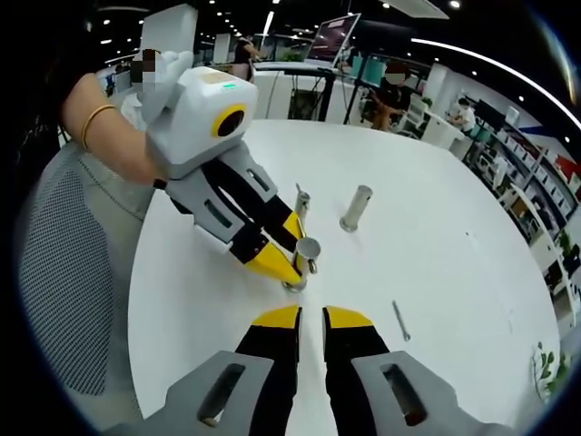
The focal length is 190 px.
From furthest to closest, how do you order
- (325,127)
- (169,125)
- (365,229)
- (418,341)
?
(325,127) → (365,229) → (418,341) → (169,125)

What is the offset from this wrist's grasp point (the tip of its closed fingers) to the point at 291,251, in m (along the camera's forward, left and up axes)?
(0.051, 0.014, 0.035)

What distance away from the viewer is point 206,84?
7.9cm

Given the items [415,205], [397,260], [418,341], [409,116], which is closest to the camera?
[418,341]

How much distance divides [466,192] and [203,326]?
2.421 feet

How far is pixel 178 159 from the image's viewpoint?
96 mm

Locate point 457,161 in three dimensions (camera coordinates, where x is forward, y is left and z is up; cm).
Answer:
(68.5, -75.8, 29.7)

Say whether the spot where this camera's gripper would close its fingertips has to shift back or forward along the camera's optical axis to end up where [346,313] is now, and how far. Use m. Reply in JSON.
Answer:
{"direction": "back", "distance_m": 0.032}

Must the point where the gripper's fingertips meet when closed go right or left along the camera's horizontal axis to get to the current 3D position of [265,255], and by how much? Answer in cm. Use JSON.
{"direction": "left", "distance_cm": 3.1}

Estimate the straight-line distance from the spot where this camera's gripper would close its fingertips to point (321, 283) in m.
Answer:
0.076

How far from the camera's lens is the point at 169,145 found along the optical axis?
0.089m

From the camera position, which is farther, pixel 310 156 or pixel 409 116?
pixel 409 116

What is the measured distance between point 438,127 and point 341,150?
3.275m

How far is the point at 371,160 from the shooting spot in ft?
1.381

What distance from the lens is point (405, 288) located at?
0.681 feet

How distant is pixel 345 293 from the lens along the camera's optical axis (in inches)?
7.67

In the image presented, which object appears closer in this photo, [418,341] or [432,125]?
[418,341]

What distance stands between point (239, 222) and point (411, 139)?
31.76 inches

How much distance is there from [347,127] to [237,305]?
1.908ft

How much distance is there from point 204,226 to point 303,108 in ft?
7.263

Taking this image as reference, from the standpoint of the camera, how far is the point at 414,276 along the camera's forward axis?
221mm

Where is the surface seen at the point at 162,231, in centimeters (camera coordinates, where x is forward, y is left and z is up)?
(20.3, 18.2, -1.2)

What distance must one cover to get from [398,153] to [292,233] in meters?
0.497

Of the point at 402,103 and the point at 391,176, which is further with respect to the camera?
the point at 402,103

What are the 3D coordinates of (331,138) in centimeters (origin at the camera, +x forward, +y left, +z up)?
(46.4, -7.6, 21.6)

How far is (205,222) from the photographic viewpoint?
12.0 centimetres

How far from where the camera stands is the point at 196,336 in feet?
0.448
